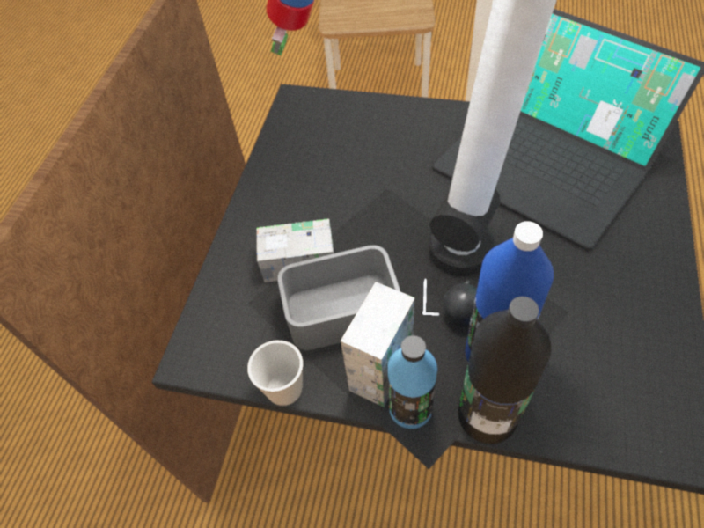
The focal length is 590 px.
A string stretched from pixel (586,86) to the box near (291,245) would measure 640 mm.
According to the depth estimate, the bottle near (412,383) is 754 mm from the camera.
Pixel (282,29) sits 813 mm from the camera.
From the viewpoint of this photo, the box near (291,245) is 999 mm away.
